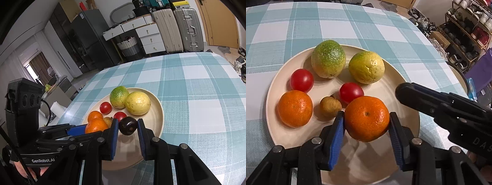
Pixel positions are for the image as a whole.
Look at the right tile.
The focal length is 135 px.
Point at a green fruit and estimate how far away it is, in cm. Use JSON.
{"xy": [328, 59], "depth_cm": 16.0}
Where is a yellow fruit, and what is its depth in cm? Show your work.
Position in the image: (366, 67)
Edges: (349, 72), (383, 62)
Apparent size = √((383 − 349)² + (72 − 62)²) = 35 px
Actual size ≈ 4.9 cm
Depth = focal length × actual size ÷ apparent size = 135 × 4.9 ÷ 35 = 18.9 cm
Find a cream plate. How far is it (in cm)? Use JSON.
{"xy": [393, 83], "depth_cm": 21.7}
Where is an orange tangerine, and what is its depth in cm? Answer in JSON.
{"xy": [367, 118], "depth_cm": 10.3}
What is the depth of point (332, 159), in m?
0.068
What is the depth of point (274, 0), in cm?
105.4
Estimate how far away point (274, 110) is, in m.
0.122
